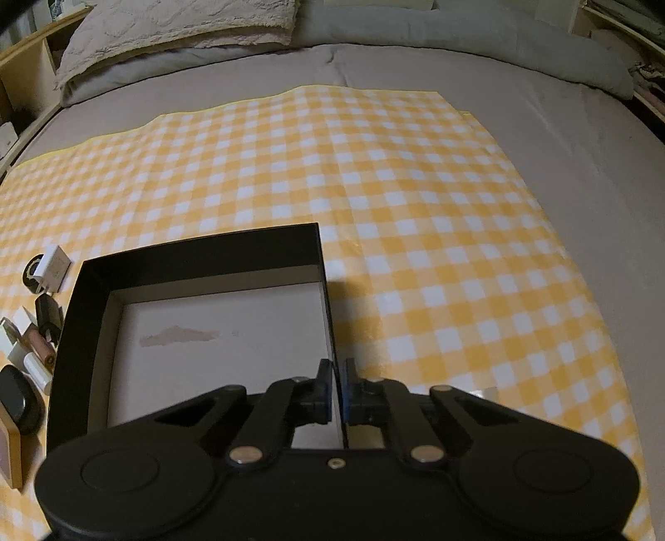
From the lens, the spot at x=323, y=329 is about 232 mm away.
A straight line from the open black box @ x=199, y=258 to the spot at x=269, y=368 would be 95 mm long.
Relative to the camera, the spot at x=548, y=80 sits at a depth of 626 mm.
